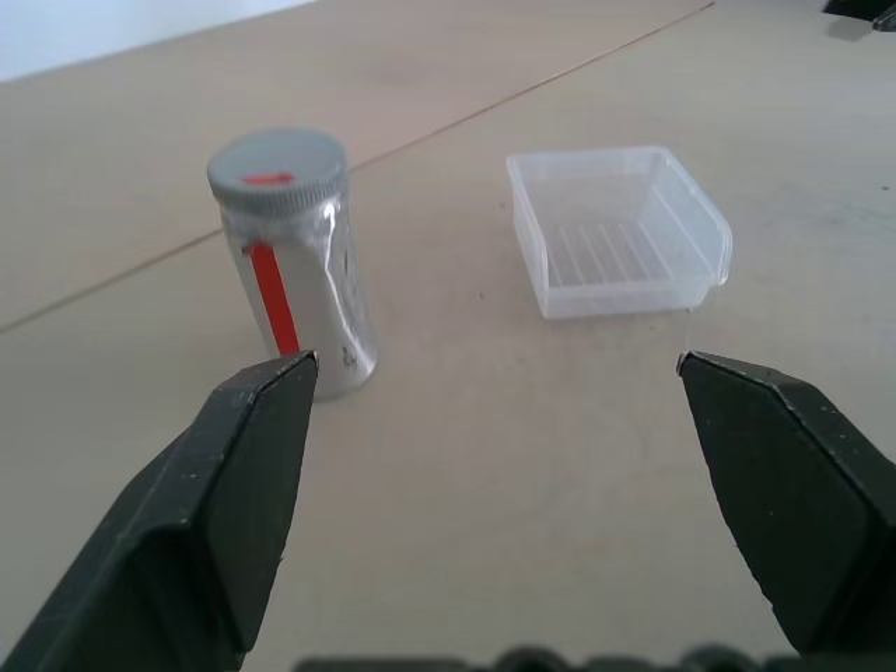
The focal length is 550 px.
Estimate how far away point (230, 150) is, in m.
0.20
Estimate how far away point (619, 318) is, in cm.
28.9
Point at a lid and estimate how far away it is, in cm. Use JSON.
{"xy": [277, 171], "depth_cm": 19.4}
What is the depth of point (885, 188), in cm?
37.7
